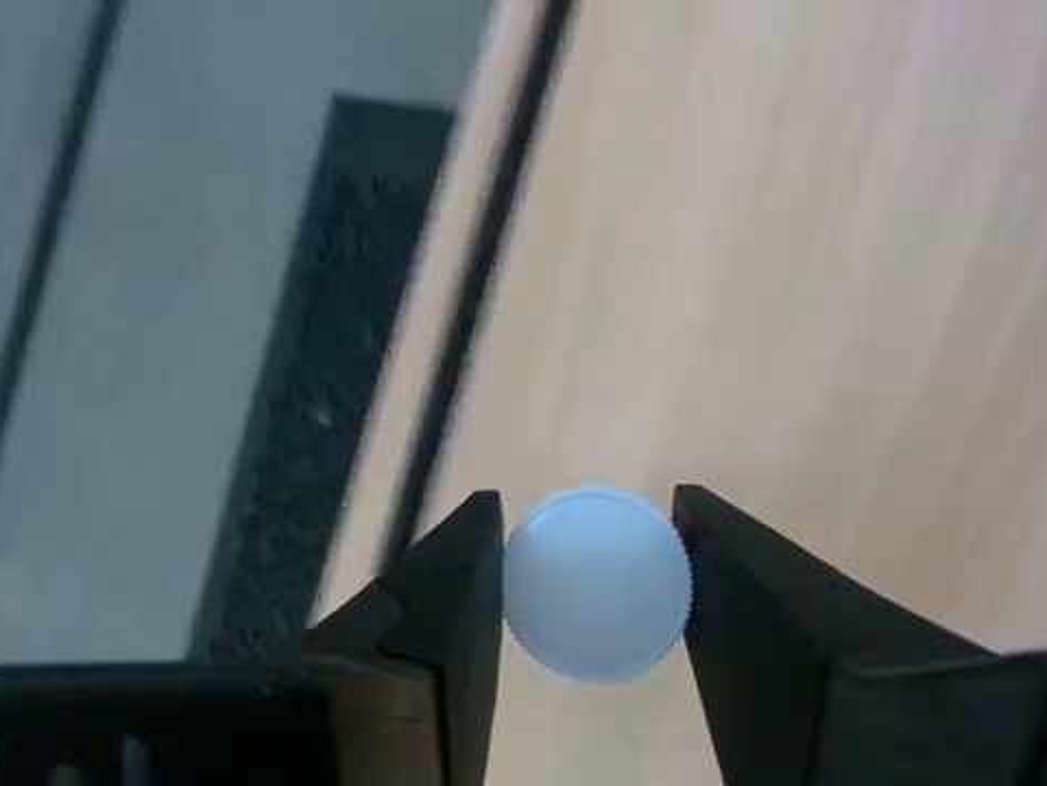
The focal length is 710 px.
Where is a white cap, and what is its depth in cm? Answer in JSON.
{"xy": [594, 579], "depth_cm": 9.2}
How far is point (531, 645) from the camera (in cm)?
9.2
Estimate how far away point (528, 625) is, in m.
0.092
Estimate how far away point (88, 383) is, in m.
1.342
